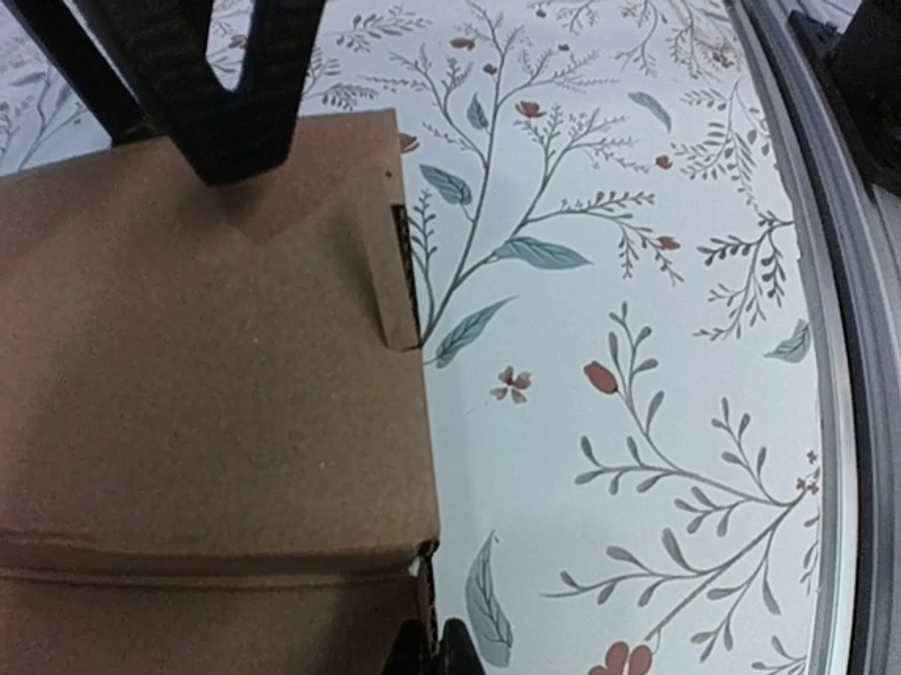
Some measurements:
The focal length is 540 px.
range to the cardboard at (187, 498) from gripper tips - 2.1 inches.
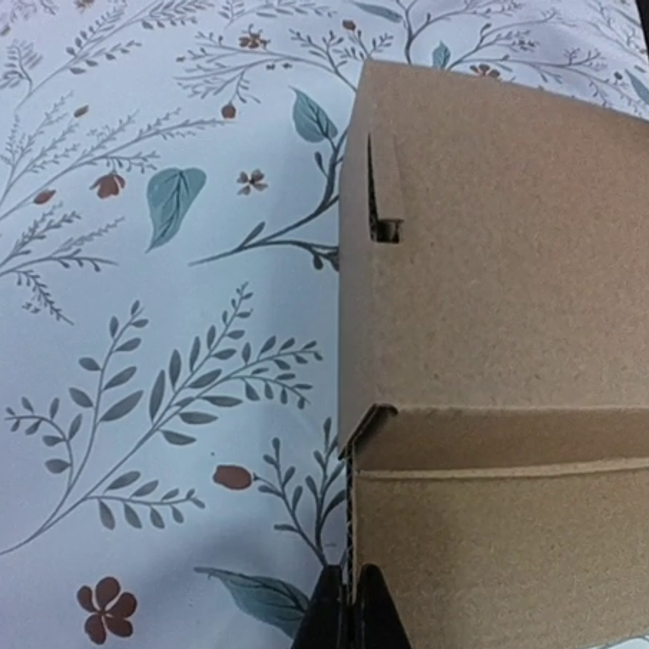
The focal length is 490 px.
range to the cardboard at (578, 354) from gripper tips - 2.6 inches.
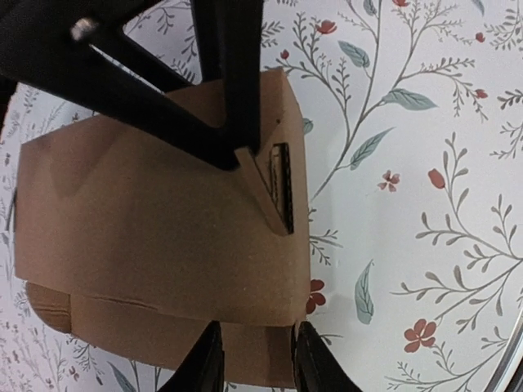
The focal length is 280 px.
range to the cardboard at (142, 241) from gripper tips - 2.2 inches.
